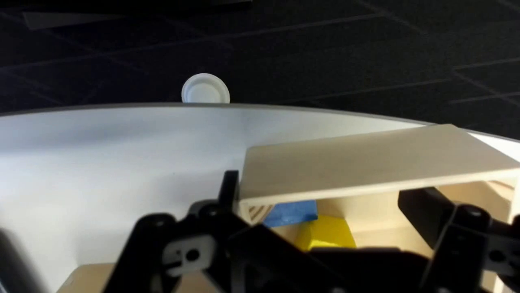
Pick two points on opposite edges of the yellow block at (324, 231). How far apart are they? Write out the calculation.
Actual size ≈ 3.9 cm
Edge pixels: (298, 234), (349, 230)
Size in pixels = sqrt((349 - 298)^2 + (234 - 230)^2) = 51 px
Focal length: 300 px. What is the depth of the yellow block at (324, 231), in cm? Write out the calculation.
Depth = focal length * actual size / size in pixels = 300 * 3.9 / 51 = 22.9 cm
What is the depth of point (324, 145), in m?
0.195
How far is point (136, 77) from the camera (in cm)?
93.4
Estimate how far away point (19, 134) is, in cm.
19.8
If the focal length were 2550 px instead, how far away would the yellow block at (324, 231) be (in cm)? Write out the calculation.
Depth = focal length * actual size / size in pixels = 2550 * 3.9 / 51 = 195.0 cm
